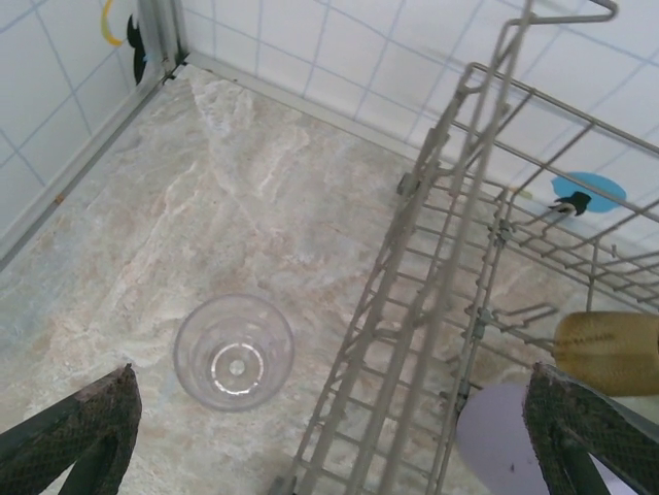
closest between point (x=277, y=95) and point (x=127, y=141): point (x=127, y=141)
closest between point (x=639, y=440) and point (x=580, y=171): point (x=639, y=440)
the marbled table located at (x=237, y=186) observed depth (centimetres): 44
